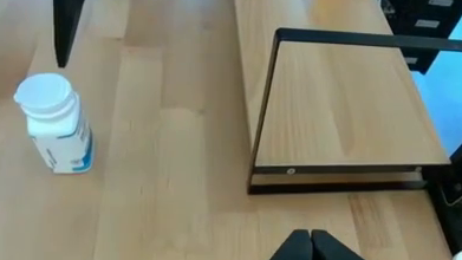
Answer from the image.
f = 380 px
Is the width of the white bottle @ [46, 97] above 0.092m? No.
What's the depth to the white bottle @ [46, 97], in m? 0.296m from the camera.
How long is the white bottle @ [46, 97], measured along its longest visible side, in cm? I make the white bottle @ [46, 97] about 9.0cm.
